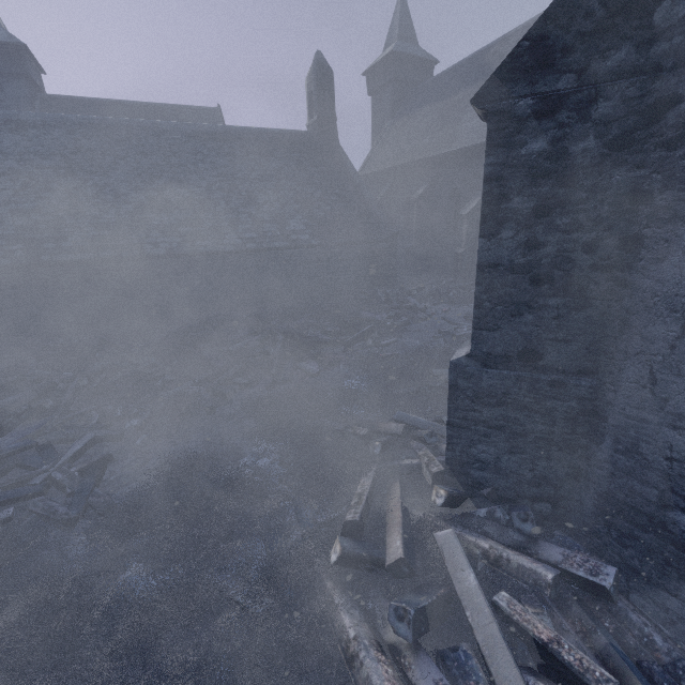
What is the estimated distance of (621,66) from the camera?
2598 millimetres

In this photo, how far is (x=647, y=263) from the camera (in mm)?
2787

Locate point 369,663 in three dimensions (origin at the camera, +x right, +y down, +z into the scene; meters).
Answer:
(0.21, 2.50, 2.67)

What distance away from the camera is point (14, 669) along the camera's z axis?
9.49ft

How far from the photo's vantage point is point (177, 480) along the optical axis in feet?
17.0

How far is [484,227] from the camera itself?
333 centimetres

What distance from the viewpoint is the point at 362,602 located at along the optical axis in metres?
3.36

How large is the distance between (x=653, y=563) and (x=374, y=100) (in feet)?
111

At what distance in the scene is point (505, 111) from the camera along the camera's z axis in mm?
2988

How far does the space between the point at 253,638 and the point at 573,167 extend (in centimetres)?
522

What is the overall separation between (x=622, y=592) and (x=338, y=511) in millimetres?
3086

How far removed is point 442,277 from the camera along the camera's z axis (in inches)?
832

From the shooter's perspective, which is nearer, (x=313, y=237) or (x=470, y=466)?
(x=470, y=466)

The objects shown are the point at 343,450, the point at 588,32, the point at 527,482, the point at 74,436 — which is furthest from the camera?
the point at 74,436

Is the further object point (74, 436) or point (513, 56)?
point (74, 436)

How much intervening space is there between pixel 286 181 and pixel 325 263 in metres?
5.15

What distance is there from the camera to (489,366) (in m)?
3.72

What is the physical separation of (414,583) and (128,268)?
578 inches

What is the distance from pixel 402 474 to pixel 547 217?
12.4 feet

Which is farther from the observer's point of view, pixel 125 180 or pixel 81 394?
pixel 125 180

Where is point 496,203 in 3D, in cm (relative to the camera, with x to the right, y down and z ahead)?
(145, -131, 323)

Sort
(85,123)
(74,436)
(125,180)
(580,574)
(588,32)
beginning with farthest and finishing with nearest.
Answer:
(85,123)
(125,180)
(74,436)
(580,574)
(588,32)

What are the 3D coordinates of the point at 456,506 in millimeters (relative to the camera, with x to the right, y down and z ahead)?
(1430, 2061, 4297)
